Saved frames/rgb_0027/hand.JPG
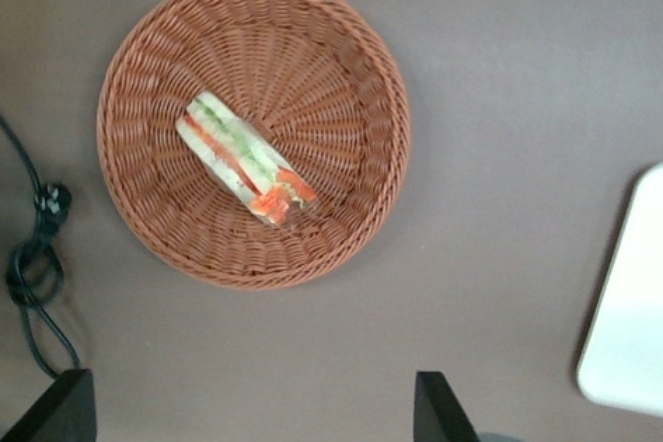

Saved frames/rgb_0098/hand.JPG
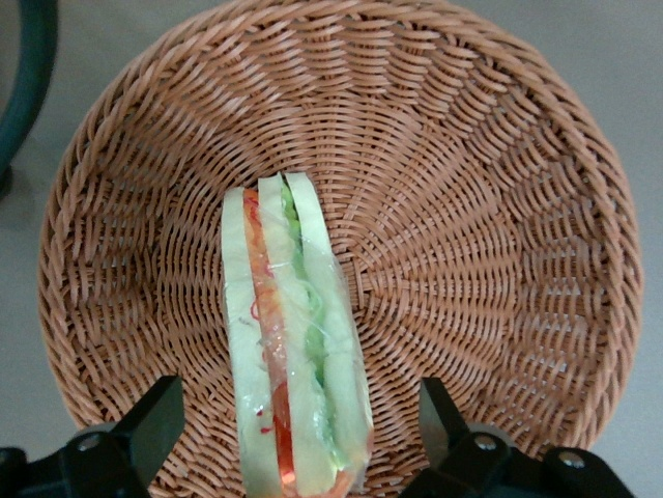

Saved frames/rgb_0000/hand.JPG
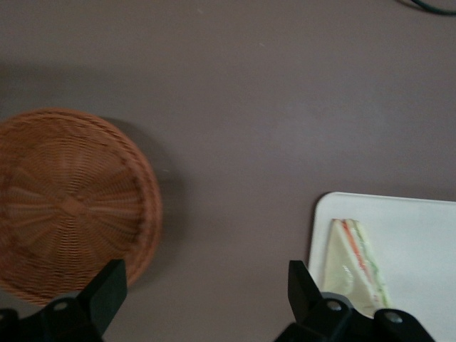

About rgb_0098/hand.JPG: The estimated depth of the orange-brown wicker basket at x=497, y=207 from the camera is 22.9 cm.
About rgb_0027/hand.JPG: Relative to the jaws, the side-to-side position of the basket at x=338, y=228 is 5.3 cm right.
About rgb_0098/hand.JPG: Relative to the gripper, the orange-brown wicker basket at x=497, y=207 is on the right.
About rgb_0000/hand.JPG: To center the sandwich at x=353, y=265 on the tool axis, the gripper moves 22.2 cm right and 14.8 cm down.
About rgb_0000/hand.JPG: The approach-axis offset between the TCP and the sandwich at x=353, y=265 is 27.7 cm.
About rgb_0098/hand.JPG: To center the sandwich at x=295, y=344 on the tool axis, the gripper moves 0.2 cm left and 2.1 cm up.
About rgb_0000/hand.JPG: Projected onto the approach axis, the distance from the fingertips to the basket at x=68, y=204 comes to 26.7 cm.
